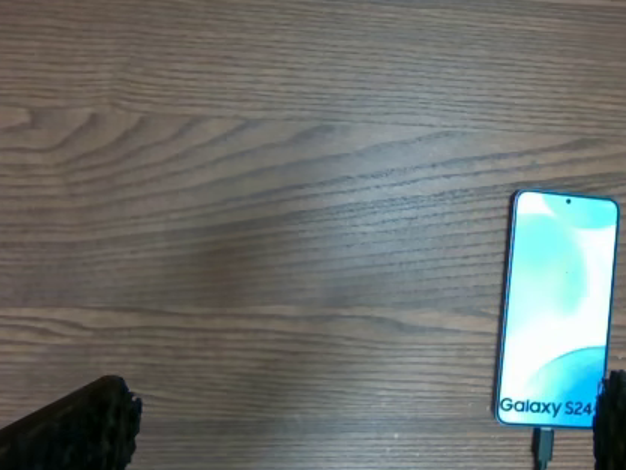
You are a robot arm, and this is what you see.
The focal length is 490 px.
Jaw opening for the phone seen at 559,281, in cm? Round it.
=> 8 cm
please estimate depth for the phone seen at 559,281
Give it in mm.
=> 330 mm
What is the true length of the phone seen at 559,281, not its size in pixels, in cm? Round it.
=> 16 cm
